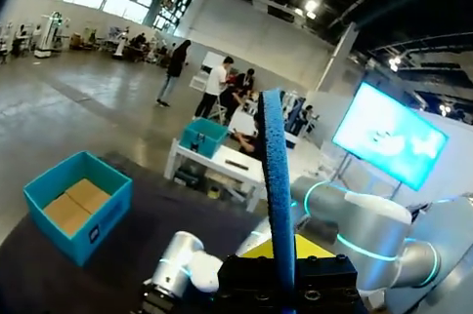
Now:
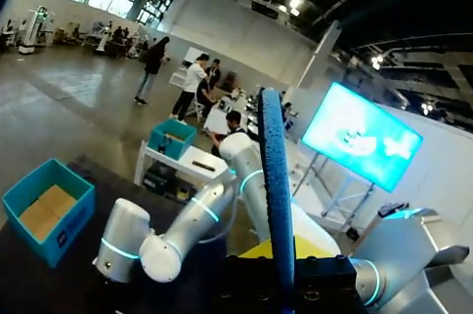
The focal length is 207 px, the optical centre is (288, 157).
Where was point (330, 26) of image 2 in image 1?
[347, 29]
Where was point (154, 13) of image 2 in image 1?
[170, 18]
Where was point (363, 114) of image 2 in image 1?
[392, 114]
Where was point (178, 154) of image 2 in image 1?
[211, 152]
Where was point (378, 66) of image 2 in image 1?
[396, 68]
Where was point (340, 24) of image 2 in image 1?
[357, 26]
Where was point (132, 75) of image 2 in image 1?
[152, 79]
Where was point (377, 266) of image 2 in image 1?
[433, 245]
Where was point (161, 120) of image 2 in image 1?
[186, 121]
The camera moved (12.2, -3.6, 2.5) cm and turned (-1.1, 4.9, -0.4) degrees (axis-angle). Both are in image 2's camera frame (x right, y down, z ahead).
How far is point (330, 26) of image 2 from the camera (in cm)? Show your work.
Same point in image 1: (347, 29)
Lens distortion: too large to triangulate
Depth: about 591.7 cm
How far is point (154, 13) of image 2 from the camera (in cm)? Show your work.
Same point in image 1: (170, 18)
Lens distortion: too large to triangulate
Depth: about 570.0 cm
